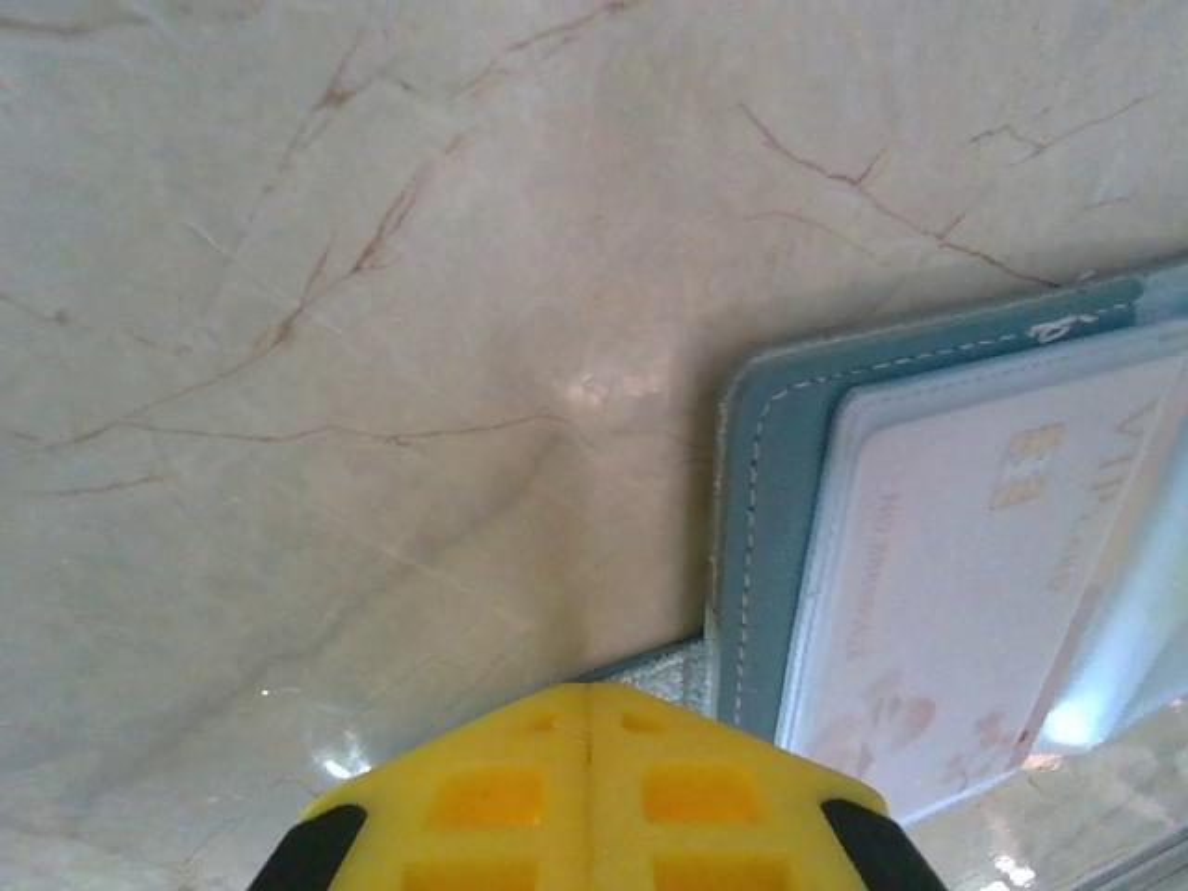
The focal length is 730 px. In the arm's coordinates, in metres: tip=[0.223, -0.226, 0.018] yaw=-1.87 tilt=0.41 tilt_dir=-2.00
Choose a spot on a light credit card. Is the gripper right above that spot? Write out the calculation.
Light credit card: at (984, 557)
Where the gripper would land: (578, 703)
Gap right in the picture ≈ 0.057 m
Gap up in the picture ≈ 0.013 m
Picture right, in the arm's axes = (cos(yaw), sin(yaw)) = (cos(-1.87), sin(-1.87)) = (-0.295, -0.956)
Picture up, in the arm's axes = (-sin(yaw), cos(yaw)) = (0.956, -0.295)
Move = gap right × picture right + gap up × picture up = 0.057 × (-0.295, -0.956) + 0.013 × (0.956, -0.295) = (-0.004, -0.058) m
New position = tip + move = (0.223, -0.226) + (-0.004, -0.058) = (0.219, -0.284) m
Length of the move = √((-0.004)² + (-0.058)²) = 0.058 m
Lined up (within 0.02 m)? 0.058 ≥ 0.02, so no
